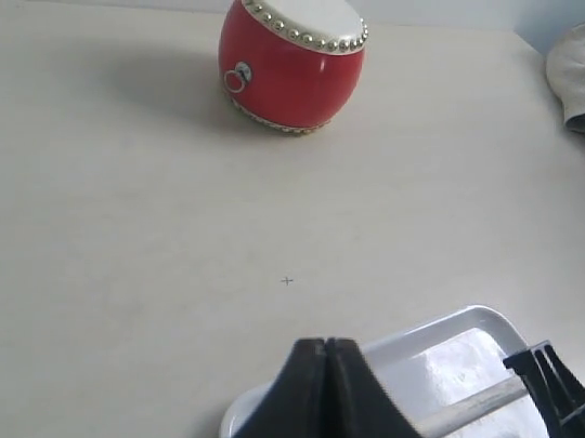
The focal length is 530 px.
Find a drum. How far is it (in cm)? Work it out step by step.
Position in the image: (289, 53)
Opposite edges: (220, 67), (361, 67)
Size in the image = 361 - 220 = 141 px
Real size ~ 12.8 cm
Depth = focal length * real size / size in the image = 530 * 12.8 / 141 = 48.1 cm
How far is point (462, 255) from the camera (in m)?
0.489
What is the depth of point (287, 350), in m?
0.356
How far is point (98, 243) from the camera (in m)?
0.360
